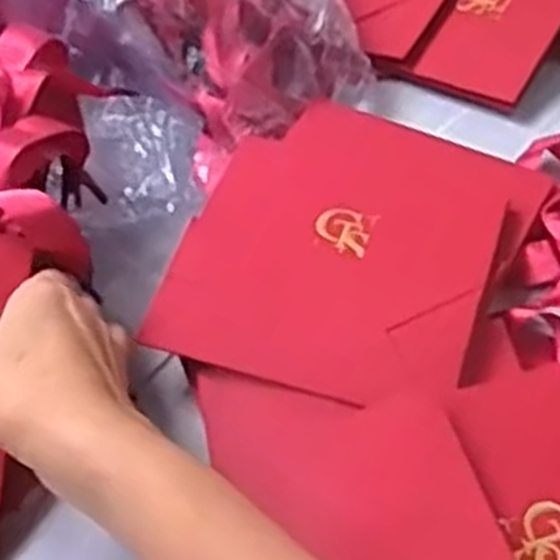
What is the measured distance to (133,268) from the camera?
0.490 m

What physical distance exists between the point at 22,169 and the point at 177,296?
90 millimetres

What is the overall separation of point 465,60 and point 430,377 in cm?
25.3

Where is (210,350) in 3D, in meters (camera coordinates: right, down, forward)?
(-0.031, 0.031, 0.423)

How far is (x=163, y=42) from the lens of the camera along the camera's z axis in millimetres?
528

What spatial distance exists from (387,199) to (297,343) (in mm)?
100

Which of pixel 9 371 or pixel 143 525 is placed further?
pixel 9 371

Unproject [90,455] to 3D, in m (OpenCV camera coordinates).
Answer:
(-0.060, 0.056, 0.306)

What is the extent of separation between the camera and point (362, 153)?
0.511m

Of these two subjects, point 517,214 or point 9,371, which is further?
point 517,214

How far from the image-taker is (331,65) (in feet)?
1.846

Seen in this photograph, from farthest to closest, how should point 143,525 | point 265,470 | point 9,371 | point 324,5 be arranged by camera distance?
1. point 324,5
2. point 265,470
3. point 9,371
4. point 143,525

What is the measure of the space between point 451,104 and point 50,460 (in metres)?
0.370

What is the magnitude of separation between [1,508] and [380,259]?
7.84 inches

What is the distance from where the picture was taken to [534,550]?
1.182ft

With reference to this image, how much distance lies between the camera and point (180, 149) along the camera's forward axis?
0.515 m

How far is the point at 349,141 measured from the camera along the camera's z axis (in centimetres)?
52.0

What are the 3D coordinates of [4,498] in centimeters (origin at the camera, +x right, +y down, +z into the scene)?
(-11.4, 9.1, 39.7)

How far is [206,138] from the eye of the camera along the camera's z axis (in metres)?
0.519

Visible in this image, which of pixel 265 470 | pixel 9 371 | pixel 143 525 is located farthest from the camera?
pixel 265 470

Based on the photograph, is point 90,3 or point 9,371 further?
point 90,3

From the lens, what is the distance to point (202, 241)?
45.5cm

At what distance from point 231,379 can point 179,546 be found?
0.135m
